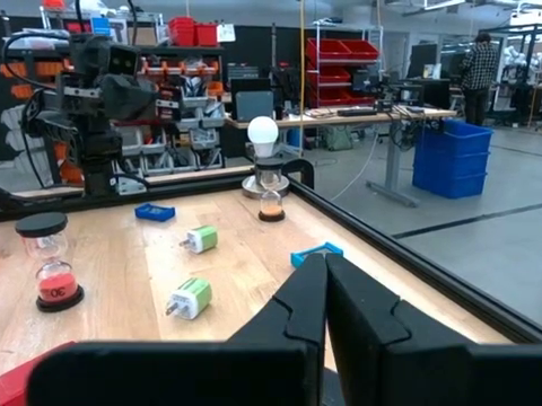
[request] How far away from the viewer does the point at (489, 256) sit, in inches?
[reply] 85.9 in
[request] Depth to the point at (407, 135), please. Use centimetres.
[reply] 332.3 cm
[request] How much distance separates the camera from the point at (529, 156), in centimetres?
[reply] 443.8 cm
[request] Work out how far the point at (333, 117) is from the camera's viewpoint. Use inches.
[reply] 100.3 in
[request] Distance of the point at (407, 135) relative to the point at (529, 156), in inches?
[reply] 90.2 in
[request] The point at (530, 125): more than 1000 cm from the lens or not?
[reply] no
